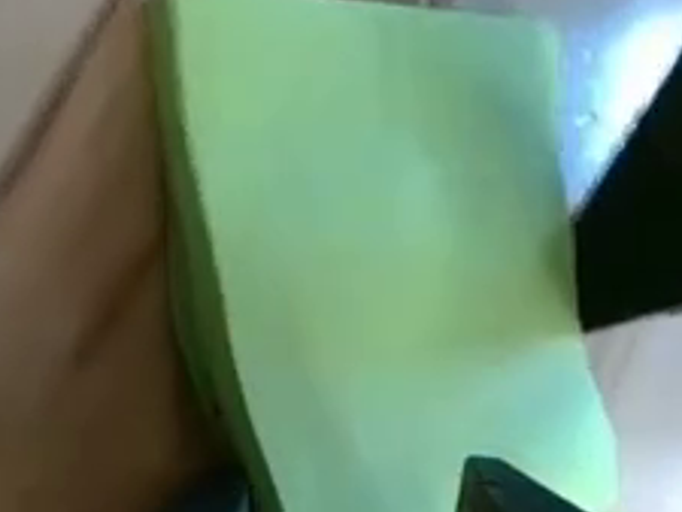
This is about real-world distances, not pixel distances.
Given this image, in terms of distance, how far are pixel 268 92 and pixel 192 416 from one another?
0.037 meters

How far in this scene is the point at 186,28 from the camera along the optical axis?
102 millimetres

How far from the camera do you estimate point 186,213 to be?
0.104 m

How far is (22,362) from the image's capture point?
93mm

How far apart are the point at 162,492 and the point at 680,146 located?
80 mm

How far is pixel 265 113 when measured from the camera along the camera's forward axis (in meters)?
0.110

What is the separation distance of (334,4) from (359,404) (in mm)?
47

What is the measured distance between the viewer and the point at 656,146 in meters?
0.136

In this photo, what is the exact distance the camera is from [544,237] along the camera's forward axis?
0.147m

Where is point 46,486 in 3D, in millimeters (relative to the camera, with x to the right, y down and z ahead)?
(-29, 23, 95)

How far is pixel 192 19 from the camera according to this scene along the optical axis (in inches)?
4.05

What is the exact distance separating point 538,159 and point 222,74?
0.059 metres

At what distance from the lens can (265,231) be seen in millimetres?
109

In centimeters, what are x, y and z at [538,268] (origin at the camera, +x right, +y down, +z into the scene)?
(2.8, 0.2, 14.5)

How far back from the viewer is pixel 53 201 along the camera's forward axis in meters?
0.096

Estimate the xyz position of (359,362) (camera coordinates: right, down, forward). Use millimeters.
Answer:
(2, 13, 118)

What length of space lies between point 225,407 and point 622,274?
0.214 feet
